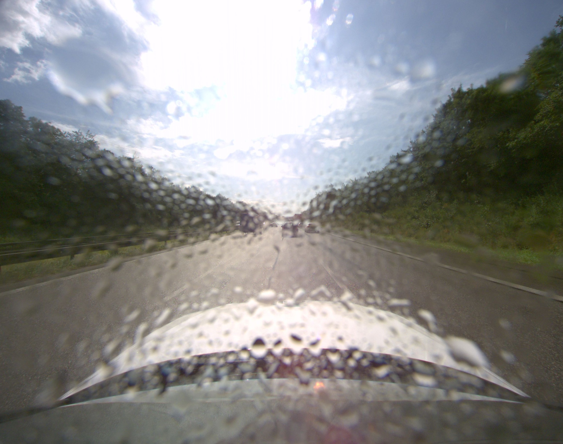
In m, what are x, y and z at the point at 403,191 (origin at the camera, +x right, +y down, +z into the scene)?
(16.82, -4.17, 29.96)

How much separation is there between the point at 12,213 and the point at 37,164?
28.0 feet

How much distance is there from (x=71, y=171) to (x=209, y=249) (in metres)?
38.1

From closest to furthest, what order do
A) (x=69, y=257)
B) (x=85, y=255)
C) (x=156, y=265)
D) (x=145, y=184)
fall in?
(x=156, y=265) < (x=69, y=257) < (x=85, y=255) < (x=145, y=184)

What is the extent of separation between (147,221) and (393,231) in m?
54.1

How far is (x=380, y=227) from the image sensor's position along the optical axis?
1048 inches

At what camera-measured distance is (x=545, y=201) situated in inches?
471

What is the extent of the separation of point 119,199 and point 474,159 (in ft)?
193

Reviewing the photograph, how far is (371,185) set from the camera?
35427 mm

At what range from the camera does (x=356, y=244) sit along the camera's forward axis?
13.6m

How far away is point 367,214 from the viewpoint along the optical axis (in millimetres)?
38071

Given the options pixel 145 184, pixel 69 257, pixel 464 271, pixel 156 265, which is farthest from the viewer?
pixel 145 184

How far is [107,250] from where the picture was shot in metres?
10.3

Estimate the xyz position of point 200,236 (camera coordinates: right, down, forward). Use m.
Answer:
(-7.58, 1.40, 18.77)

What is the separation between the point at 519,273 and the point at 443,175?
21968 mm

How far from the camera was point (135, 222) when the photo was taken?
4855cm

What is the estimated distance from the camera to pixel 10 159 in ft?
96.6

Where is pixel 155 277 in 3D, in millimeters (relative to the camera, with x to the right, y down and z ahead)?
(-3712, 1607, 6000)

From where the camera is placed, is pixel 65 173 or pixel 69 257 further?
pixel 65 173

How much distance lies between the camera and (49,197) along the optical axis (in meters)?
33.0

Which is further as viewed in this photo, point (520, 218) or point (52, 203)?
point (52, 203)

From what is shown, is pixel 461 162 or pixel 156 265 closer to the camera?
pixel 156 265

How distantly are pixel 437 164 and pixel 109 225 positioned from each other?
173ft
